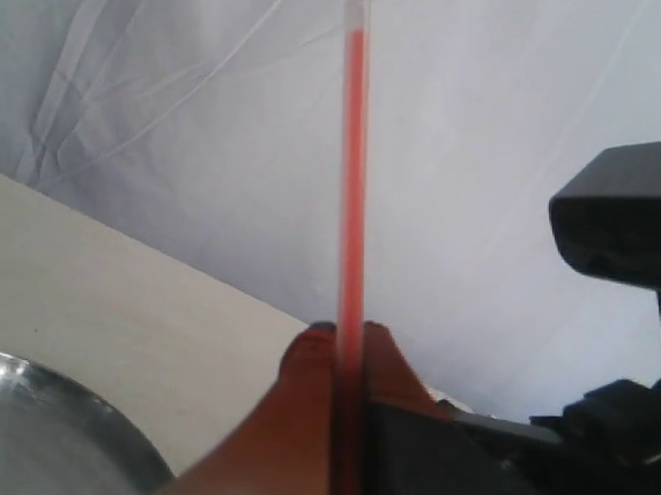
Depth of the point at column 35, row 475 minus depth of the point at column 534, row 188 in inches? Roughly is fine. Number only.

-19

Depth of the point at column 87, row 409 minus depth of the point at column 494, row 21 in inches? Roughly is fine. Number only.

-12

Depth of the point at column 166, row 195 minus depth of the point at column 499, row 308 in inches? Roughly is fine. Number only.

-8

